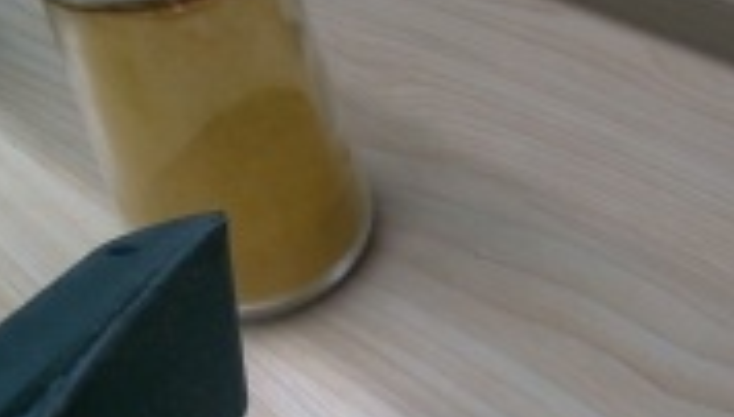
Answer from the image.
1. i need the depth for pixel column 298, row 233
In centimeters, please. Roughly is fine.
23 centimeters.
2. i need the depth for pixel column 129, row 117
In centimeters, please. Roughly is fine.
21 centimeters.
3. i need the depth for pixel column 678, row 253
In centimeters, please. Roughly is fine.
24 centimeters.
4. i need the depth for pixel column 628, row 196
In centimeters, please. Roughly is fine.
26 centimeters.
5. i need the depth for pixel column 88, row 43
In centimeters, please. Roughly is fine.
20 centimeters.
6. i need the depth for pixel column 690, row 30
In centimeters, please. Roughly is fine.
32 centimeters.
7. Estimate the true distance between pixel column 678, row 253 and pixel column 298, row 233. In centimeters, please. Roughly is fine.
10 centimeters.
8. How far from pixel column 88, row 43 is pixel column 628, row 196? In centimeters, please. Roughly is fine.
15 centimeters.
